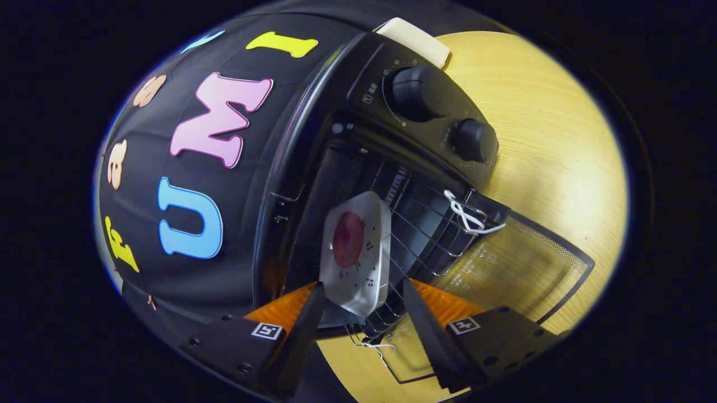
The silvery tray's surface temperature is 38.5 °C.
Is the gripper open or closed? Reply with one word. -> Open
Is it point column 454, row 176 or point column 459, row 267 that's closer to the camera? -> point column 454, row 176
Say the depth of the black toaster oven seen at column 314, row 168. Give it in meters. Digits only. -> 0.080
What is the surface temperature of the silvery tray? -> The silvery tray's surface temperature is 38.5 °C.
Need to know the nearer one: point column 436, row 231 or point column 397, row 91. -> point column 397, row 91
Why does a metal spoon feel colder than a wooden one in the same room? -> Metal conducts heat away from your hand faster than wood does.
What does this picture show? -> A gripper with black and orange fingers is in front of a black toaster oven decorated with colorful letters, with a silvery tray holding a round reddish item at its open front.
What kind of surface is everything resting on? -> A light wood-look tabletop
